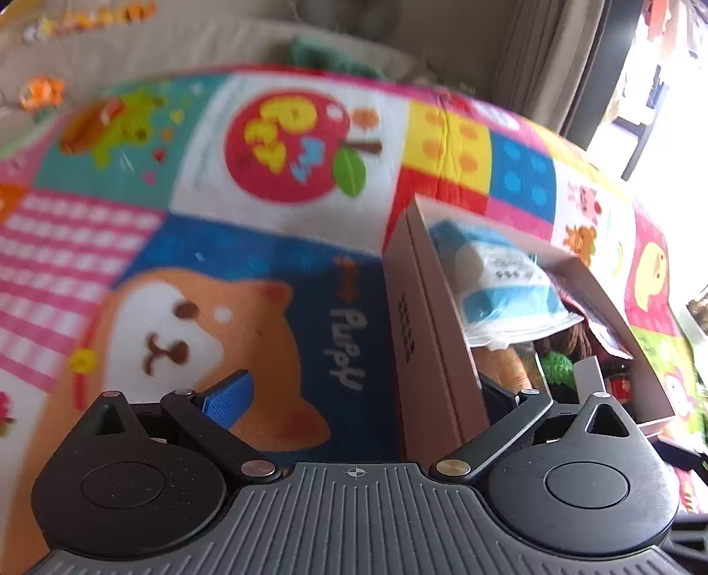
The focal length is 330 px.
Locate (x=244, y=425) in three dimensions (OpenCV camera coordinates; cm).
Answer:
(-5.6, 6.7, 15.2)

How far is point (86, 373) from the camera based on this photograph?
13.7cm

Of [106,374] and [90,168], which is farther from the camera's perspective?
[90,168]

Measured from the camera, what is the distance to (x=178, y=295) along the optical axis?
199 millimetres

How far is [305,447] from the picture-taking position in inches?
6.06

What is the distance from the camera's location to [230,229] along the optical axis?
0.872 feet

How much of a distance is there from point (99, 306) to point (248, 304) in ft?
0.349

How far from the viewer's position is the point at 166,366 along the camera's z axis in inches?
6.31

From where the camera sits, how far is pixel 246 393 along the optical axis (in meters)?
0.133

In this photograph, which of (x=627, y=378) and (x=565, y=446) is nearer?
(x=565, y=446)

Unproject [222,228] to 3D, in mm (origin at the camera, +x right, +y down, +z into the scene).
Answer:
(-114, -56, 265)

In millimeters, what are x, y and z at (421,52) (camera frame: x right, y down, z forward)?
(229, -825, 900)

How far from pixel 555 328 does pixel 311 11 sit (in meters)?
1.068

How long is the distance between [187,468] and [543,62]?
91.0cm

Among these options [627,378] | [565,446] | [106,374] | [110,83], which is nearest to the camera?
[565,446]

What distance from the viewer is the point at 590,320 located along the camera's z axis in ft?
0.742

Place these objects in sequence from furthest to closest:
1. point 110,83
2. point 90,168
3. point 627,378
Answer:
point 110,83 → point 90,168 → point 627,378

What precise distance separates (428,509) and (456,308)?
0.113 metres

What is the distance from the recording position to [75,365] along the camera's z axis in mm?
137

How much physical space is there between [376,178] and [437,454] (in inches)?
9.75

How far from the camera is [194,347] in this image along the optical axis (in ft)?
0.577

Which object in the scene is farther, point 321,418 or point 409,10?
point 409,10

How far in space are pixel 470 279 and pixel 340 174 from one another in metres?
0.178
